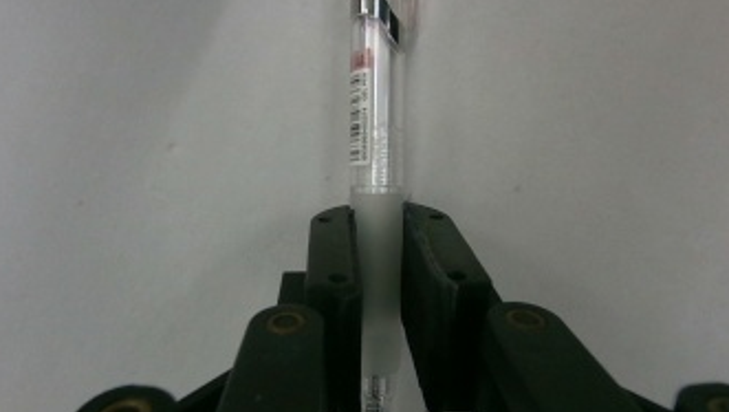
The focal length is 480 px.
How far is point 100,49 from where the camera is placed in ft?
0.368

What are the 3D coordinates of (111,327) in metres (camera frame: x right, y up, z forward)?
(-0.061, -0.029, 0.112)

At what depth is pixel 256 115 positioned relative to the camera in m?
0.113

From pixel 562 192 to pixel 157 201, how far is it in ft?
0.316

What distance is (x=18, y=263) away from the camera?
0.111 metres

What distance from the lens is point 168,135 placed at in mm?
112

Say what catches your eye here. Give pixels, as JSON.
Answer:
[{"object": "clear pen", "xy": [373, 146]}]

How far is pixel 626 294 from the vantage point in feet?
0.378

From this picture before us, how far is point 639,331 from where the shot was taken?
0.378ft

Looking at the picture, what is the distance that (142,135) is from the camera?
0.112 m

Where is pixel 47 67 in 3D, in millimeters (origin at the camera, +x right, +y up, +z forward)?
(-77, 34, 112)

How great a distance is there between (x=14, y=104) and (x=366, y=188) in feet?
0.296

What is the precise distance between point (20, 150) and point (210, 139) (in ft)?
0.154

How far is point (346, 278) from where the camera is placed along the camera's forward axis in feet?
0.242

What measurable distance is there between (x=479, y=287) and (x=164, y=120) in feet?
0.274
